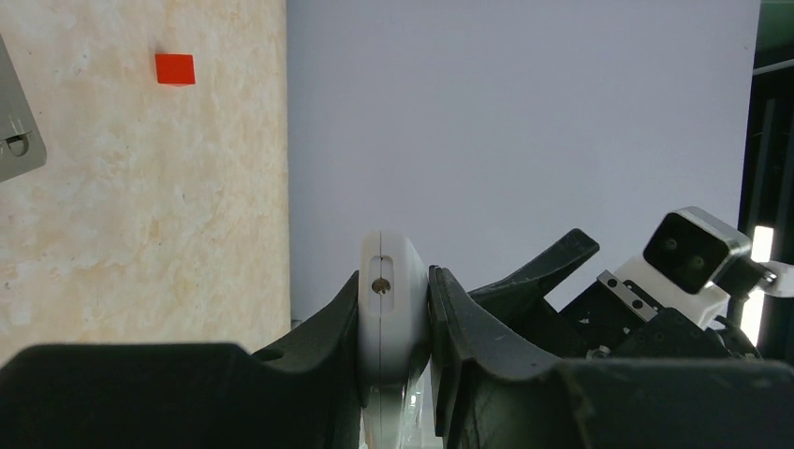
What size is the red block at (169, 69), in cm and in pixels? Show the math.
Real size ≈ 3.5 cm
Opposite edges: (156, 69), (194, 69)
Size in the image = 194 - 156 = 38 px
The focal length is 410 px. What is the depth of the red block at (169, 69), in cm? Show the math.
Distance from the camera = focal length * real size / size in the image = 410 * 3.5 / 38 = 37.8 cm
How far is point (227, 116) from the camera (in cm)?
51.0
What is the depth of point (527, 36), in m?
0.800
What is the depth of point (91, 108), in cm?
28.7
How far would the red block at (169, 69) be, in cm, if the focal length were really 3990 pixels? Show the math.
Distance from the camera = focal length * real size / size in the image = 3990 * 3.5 / 38 = 367.5 cm
